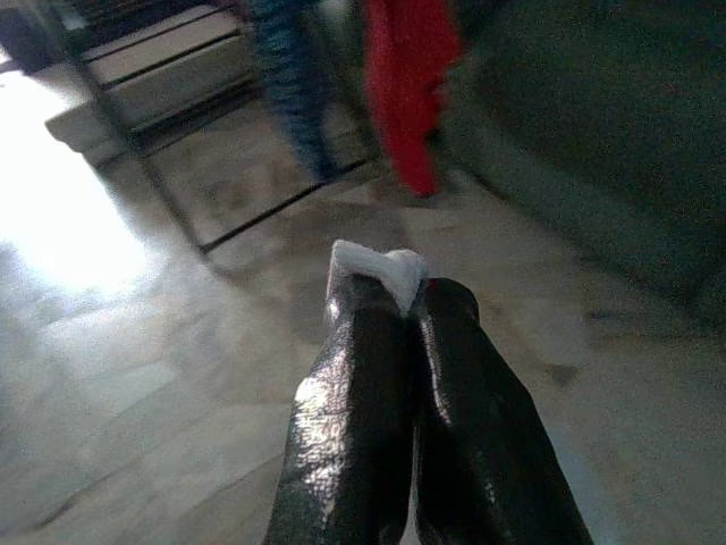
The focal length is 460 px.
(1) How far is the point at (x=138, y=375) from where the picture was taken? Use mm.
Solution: Somewhere near 890 millimeters.
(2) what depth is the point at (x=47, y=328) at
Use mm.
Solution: I'd estimate 1026 millimeters.
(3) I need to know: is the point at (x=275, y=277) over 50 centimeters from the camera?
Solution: Yes
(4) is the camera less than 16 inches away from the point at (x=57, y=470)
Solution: No
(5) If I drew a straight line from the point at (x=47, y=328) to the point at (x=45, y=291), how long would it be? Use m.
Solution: Around 0.143 meters.
